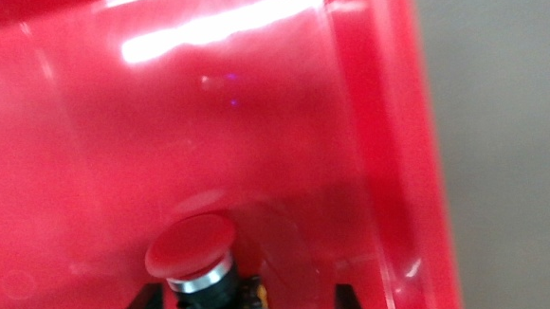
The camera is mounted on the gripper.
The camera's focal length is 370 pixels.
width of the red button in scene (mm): 40
